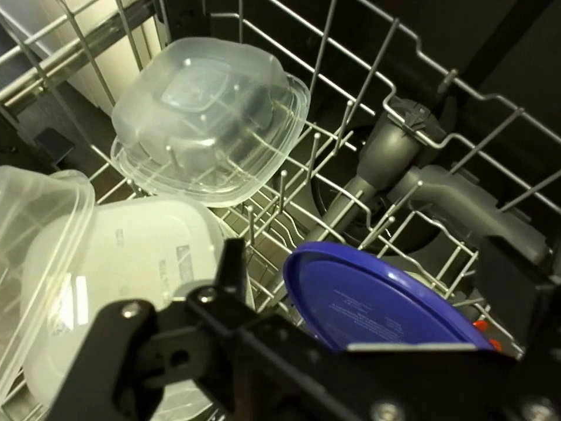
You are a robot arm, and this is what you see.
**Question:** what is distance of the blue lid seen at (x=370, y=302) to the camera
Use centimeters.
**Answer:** 23.5

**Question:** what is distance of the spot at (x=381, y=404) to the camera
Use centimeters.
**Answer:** 7.0

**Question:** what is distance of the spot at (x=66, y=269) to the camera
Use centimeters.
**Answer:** 28.5

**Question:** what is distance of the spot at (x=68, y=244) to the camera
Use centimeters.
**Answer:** 29.1

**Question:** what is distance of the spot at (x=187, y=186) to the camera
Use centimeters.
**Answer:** 38.5

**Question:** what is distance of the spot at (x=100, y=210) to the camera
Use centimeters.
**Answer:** 30.8

